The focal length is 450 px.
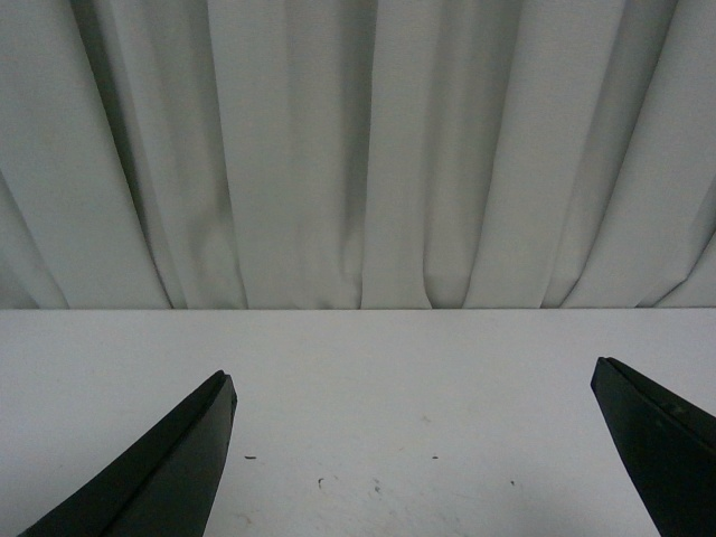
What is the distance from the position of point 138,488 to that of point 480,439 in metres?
0.379

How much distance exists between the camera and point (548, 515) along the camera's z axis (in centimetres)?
33.7

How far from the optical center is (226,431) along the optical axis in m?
0.098

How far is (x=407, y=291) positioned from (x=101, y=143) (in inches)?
14.51

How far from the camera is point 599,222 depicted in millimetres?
502

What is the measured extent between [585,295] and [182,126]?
0.507 m

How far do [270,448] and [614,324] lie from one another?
0.433m

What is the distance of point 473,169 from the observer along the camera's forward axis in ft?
1.517

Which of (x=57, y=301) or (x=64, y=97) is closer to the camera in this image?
(x=64, y=97)

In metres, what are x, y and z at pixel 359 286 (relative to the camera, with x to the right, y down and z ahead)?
(0.002, 0.016, 0.554)

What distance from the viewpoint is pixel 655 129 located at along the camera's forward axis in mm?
424

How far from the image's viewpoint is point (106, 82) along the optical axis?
1.400 ft

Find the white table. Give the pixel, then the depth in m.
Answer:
(369,382), 0.465 m

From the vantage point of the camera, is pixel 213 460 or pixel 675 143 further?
pixel 675 143

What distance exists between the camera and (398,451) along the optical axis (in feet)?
1.275

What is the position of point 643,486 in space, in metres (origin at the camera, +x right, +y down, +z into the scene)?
(0.054, 0.040, 0.084)

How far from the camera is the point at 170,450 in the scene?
7.6 centimetres
